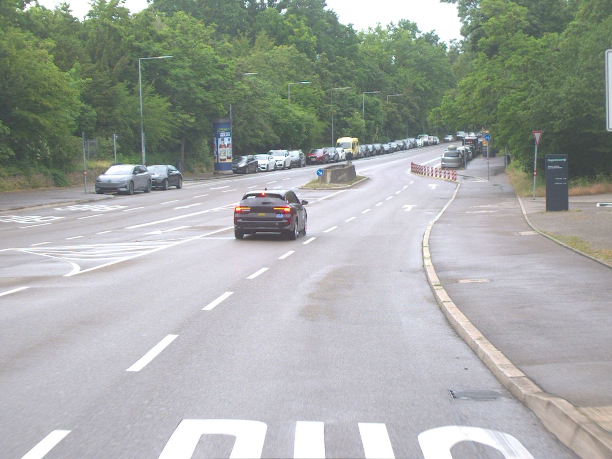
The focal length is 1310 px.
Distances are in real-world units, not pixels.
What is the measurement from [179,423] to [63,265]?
58.7 ft

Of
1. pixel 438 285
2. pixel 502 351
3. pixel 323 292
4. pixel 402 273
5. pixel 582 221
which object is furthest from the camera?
pixel 582 221

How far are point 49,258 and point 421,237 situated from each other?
578 inches

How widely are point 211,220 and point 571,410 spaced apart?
127ft

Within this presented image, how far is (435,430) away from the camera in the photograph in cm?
918

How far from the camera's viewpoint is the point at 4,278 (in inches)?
891

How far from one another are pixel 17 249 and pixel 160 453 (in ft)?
81.5

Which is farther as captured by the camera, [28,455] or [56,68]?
[56,68]

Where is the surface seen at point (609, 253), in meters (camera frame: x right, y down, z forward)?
(6.54, 0.52, 28.31)

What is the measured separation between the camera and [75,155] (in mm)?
76222

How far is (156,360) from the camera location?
1264 centimetres

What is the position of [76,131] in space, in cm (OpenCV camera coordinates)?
(-1374, -587, 7834)

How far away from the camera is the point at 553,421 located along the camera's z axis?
9181 mm

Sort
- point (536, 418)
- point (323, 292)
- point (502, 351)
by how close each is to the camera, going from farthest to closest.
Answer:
point (323, 292) → point (502, 351) → point (536, 418)

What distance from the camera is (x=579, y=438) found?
8218 mm

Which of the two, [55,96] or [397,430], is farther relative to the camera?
[55,96]

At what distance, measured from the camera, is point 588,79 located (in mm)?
64657

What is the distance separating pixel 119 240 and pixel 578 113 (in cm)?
3361

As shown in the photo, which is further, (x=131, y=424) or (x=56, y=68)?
(x=56, y=68)

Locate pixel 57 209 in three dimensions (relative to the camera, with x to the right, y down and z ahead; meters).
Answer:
(-10.31, -0.84, 54.23)

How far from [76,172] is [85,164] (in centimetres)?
153

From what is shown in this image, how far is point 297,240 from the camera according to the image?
36.0 m

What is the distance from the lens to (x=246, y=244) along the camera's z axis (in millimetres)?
34889
